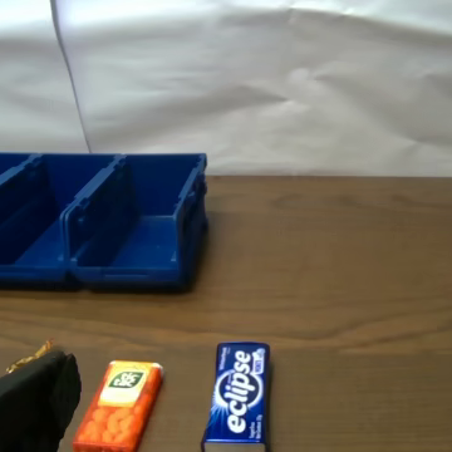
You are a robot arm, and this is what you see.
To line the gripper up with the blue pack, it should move 2.4 cm left and 14.0 cm down.
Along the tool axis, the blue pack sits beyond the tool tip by 10.4 cm.
